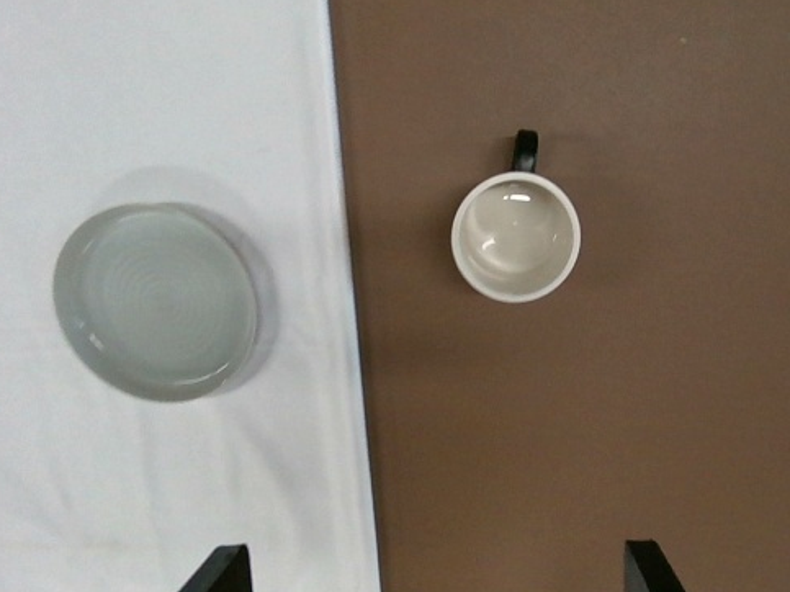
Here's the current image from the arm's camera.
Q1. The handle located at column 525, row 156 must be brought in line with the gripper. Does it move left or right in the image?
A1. left

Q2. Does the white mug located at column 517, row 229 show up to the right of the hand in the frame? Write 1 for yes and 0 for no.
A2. 1

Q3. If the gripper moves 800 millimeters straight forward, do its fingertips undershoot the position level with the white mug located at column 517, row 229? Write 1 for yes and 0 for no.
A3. 0

